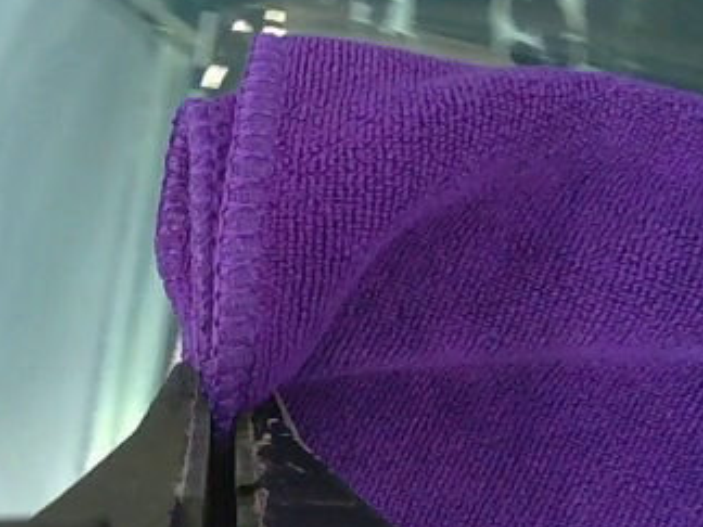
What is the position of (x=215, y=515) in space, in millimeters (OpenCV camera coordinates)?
(-15, 28, 93)

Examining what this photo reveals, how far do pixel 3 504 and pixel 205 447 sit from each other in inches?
6.98

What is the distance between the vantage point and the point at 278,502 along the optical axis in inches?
3.38

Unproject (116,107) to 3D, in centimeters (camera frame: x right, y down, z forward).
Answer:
(-7.9, -5.3, 27.8)

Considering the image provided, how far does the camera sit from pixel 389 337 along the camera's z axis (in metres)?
0.161

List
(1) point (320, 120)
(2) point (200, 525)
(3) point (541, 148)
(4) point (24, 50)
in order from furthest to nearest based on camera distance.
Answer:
(4) point (24, 50)
(3) point (541, 148)
(1) point (320, 120)
(2) point (200, 525)

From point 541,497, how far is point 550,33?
14.3cm

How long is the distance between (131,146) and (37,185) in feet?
0.134

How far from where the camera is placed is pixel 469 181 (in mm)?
161

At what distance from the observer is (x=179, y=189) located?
0.462 feet

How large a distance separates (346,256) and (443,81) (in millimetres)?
40

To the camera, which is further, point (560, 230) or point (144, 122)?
point (144, 122)

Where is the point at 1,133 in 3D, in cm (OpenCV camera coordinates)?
(-10.3, -3.9, 23.9)

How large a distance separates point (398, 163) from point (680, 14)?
0.139m

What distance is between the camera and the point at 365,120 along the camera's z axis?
0.148 m

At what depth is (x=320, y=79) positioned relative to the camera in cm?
14.9

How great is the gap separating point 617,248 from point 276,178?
0.076 m

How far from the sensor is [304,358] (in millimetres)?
142

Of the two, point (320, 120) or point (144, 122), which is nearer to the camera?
point (320, 120)

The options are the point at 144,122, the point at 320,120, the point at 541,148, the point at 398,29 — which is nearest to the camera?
the point at 320,120

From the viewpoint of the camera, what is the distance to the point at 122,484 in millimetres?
89

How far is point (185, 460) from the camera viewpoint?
9.7 cm
